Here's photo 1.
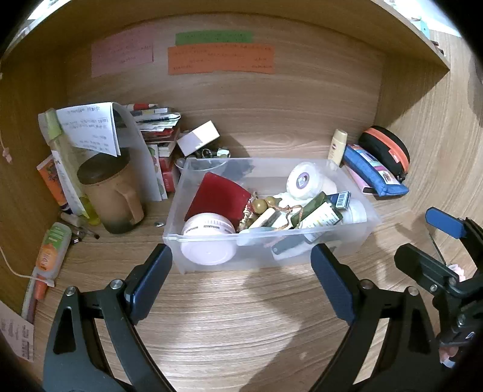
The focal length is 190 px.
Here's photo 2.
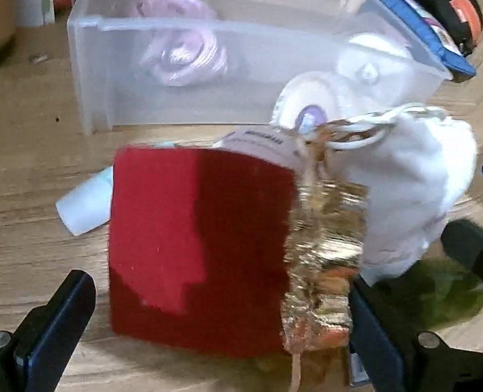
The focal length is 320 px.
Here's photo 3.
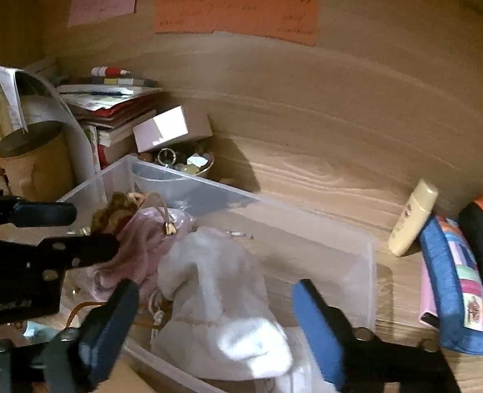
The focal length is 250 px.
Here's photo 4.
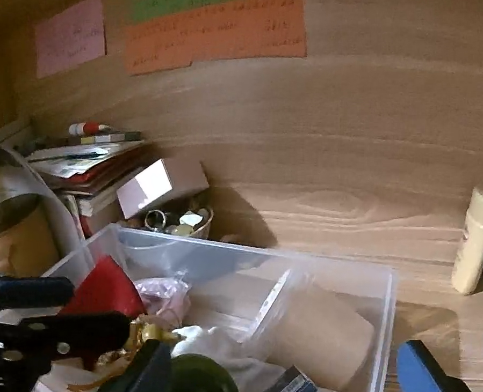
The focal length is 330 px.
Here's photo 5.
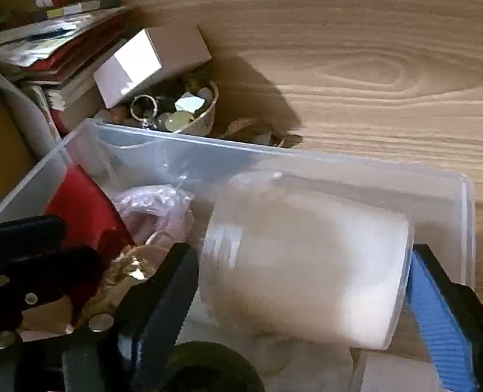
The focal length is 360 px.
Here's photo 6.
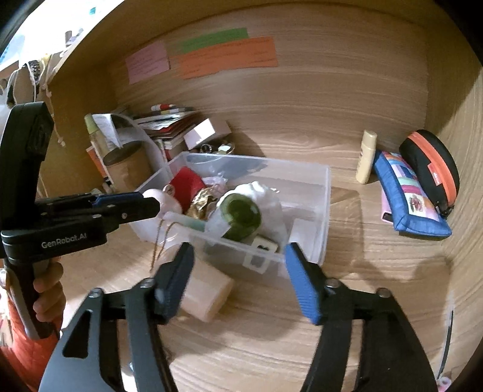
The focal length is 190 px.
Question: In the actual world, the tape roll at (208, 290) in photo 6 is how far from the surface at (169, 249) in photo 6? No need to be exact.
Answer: roughly 6 cm

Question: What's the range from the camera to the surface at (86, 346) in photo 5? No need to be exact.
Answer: It's 7 cm away.

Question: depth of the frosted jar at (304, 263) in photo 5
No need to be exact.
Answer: It's 10 cm away.

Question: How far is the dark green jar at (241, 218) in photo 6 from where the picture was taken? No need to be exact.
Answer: 16 cm or so.

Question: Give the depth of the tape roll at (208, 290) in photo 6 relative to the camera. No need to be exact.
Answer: It's roughly 15 cm from the lens.

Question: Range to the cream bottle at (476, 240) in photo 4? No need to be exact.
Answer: Roughly 23 cm from the viewpoint.

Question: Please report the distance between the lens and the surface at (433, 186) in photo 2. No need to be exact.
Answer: 11 cm.

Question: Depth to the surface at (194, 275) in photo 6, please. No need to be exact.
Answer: 16 cm, roughly.

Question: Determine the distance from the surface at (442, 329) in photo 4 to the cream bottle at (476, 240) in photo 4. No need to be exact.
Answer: I'd say 8 cm.

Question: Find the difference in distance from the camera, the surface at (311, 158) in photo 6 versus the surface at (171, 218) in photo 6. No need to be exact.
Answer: 17 cm.

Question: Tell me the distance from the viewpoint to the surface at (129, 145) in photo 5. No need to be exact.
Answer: I'd say 24 cm.

